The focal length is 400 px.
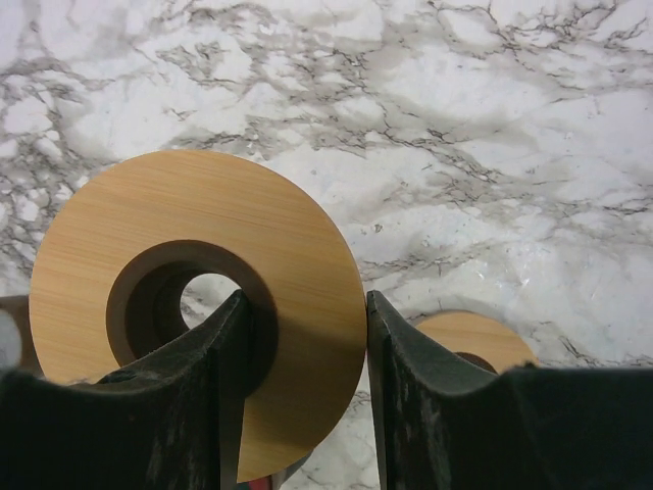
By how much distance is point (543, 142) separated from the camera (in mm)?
321

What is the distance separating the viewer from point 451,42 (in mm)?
336

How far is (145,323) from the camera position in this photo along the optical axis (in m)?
0.145

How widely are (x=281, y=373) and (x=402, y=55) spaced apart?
30.5 centimetres

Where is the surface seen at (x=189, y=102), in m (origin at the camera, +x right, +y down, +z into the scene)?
(-0.134, -0.138, 0.378)

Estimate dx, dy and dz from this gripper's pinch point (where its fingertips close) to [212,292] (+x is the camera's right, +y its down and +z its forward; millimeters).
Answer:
(-102, 22, 220)

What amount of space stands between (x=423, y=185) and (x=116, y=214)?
25.7cm

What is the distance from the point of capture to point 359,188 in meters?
0.347

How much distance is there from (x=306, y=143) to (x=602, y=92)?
243 millimetres

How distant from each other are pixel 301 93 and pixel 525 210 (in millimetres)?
217

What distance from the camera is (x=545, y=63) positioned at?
322 mm

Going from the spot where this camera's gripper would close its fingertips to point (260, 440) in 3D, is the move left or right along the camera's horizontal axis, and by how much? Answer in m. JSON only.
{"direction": "left", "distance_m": 0.019}

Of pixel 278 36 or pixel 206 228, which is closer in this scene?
pixel 206 228

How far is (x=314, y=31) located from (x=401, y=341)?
343 mm

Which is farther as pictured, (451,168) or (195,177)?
(451,168)

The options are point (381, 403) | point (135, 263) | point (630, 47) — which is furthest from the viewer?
point (630, 47)

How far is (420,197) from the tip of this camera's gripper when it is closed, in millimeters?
214

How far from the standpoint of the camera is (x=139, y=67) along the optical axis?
38.9cm

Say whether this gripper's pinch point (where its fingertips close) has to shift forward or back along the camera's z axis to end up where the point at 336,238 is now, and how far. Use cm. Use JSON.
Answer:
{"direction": "back", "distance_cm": 2.0}

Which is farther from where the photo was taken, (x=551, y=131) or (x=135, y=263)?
(x=551, y=131)

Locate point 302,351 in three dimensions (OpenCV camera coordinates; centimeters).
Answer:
(-0.9, 3.5, 13.4)

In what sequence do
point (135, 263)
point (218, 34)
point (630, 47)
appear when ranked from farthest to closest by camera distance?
point (218, 34)
point (630, 47)
point (135, 263)

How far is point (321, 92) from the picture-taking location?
355 mm

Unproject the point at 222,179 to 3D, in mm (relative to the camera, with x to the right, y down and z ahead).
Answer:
(-34, -22, 128)

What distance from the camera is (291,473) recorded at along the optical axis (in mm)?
293

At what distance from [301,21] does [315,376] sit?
1.103ft

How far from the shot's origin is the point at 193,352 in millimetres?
89
